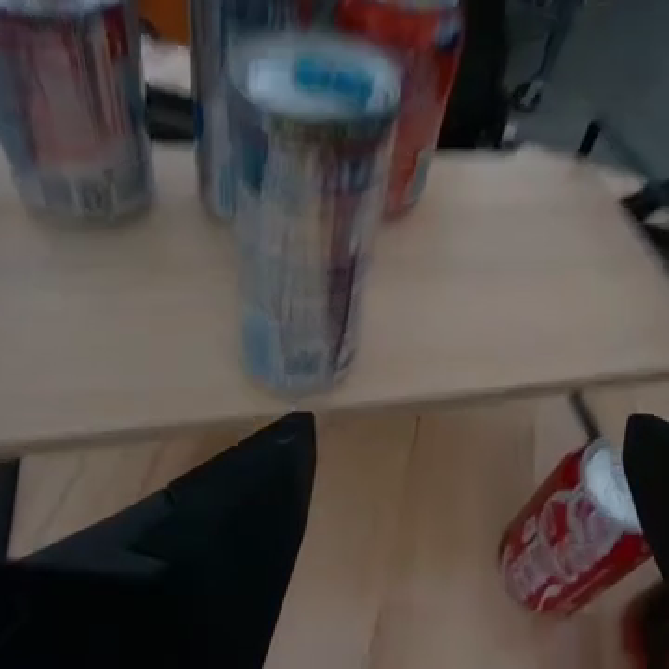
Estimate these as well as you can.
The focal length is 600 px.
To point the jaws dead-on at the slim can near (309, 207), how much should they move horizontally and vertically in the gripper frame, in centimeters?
left: 4.7, up: 2.9
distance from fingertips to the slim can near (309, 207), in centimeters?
12.0
